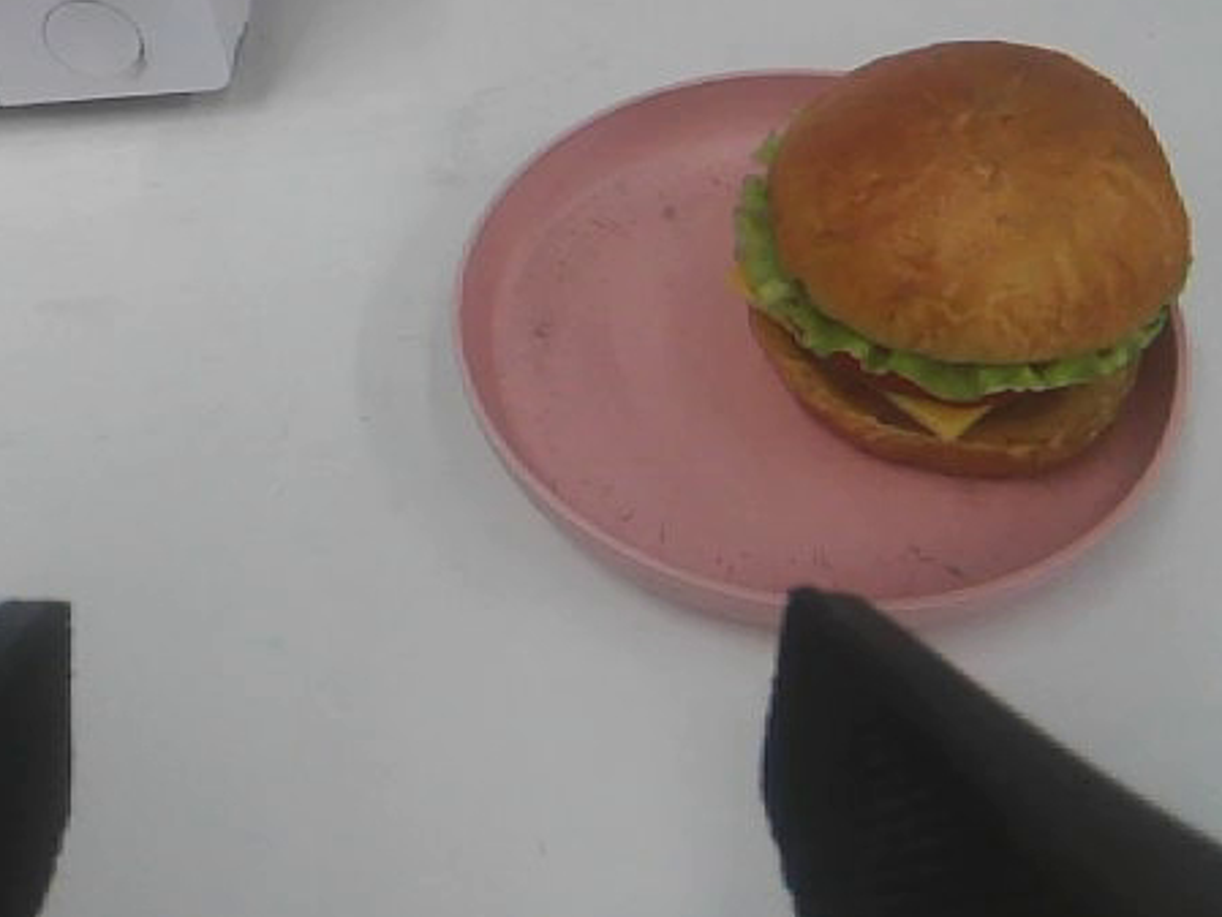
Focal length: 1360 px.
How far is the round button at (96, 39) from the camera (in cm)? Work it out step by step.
True size ≈ 3.6 cm
Opposite edges: (44, 39), (142, 39)
Size in the image = 142 − 44 = 98 px
Depth = focal length × true size ÷ size in the image = 1360 × 3.6 ÷ 98 = 50.0 cm
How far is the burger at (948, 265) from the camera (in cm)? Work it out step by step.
True size ≈ 11.5 cm
Opposite edges: (858, 446), (1055, 51)
Size in the image = √((1055 − 858)² + (446 − 51)²) = 441 px
Depth = focal length × true size ÷ size in the image = 1360 × 11.5 ÷ 441 = 35.5 cm
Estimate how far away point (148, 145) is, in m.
0.529
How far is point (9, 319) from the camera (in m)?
0.479
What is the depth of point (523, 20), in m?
0.551
